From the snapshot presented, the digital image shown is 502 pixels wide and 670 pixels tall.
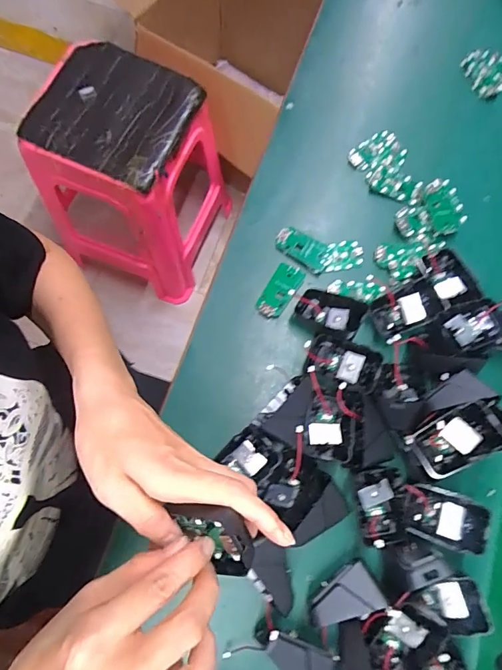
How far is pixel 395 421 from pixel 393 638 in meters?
0.182

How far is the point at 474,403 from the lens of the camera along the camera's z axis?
36.2 cm

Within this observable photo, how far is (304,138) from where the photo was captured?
0.509 meters

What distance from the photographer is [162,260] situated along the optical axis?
3.434 feet

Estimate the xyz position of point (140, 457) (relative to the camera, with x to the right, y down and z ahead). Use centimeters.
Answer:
(-6.4, 7.1, 23.9)

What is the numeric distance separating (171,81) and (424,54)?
1.628ft

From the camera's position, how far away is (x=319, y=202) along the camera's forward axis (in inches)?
18.81

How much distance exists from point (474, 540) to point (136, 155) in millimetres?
777

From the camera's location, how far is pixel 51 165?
2.633 ft

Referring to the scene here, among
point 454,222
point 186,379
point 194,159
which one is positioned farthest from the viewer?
point 194,159

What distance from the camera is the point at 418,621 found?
0.342 meters

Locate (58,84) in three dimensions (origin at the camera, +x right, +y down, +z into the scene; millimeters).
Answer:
(-362, -470, 776)

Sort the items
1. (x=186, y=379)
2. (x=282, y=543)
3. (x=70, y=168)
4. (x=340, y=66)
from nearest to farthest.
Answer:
(x=282, y=543)
(x=186, y=379)
(x=340, y=66)
(x=70, y=168)

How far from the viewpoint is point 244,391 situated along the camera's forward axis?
42.0 centimetres

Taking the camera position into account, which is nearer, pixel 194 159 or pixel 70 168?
pixel 70 168

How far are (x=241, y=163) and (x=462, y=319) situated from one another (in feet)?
2.814

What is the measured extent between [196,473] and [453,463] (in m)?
0.252

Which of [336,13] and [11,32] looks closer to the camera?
[336,13]

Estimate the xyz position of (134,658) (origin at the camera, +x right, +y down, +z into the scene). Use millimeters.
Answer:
(-54, 149, 191)

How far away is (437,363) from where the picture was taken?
409 mm

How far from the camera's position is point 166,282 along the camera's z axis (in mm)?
1136

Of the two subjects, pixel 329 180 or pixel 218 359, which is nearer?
pixel 218 359

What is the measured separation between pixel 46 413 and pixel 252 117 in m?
0.900
